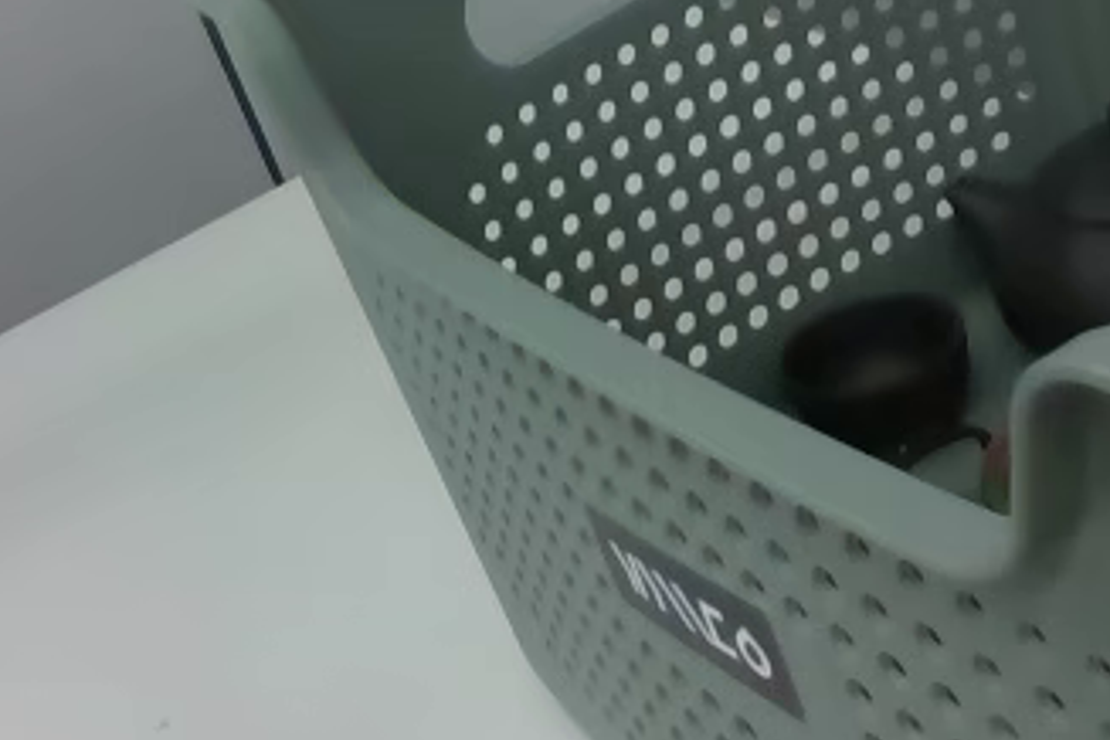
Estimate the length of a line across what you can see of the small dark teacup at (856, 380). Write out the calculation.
Actual size ≈ 4.7 cm
Edge pixels: (782, 380), (969, 380)
Apparent size = 969 − 782 = 187 px
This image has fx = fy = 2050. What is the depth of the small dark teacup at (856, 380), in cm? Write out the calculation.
Depth = focal length × actual size ÷ apparent size = 2050 × 4.7 ÷ 187 = 51.5 cm
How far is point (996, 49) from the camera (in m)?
0.531
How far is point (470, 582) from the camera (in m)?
0.535
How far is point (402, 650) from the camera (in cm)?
51.9
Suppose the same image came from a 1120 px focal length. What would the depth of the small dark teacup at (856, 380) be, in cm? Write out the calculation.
Depth = focal length × actual size ÷ apparent size = 1120 × 4.7 ÷ 187 = 28.1 cm
